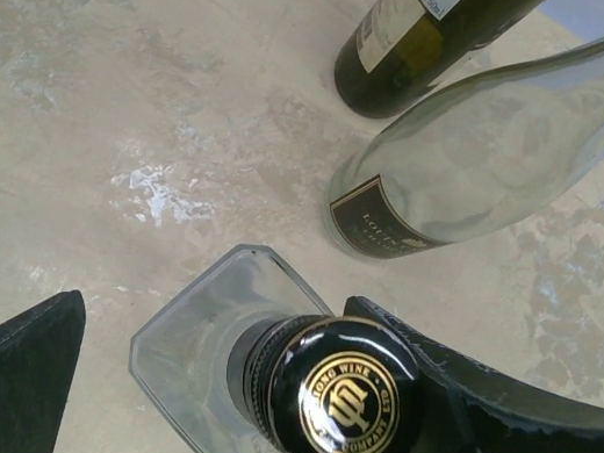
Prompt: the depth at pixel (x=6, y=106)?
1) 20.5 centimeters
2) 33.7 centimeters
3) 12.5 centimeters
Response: 2)

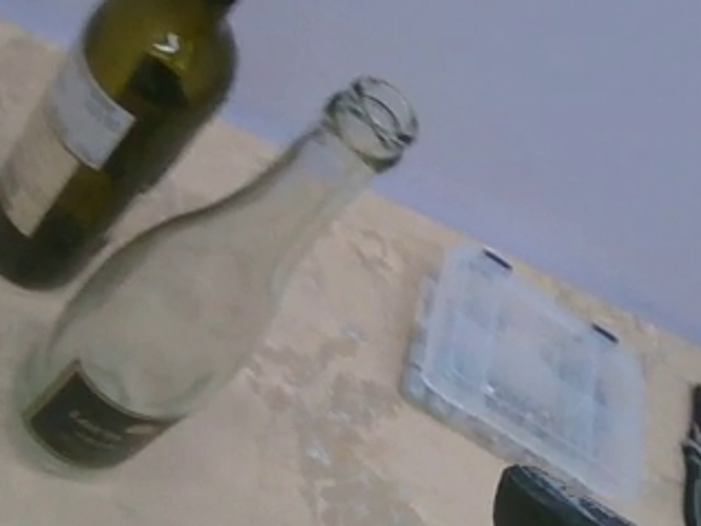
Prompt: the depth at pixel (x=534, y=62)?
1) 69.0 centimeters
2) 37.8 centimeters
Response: 1)

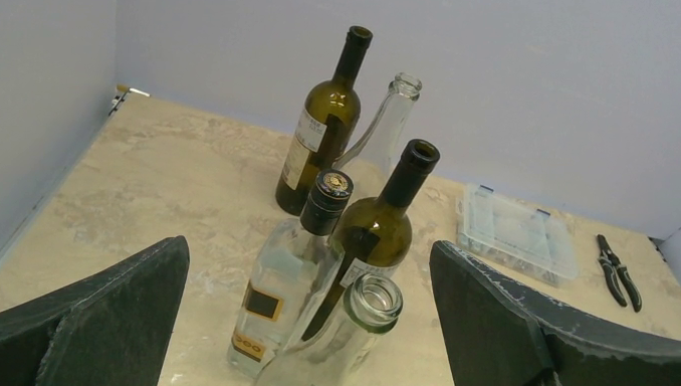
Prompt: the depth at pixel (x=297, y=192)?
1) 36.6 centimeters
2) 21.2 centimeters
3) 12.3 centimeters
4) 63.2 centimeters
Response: 4)

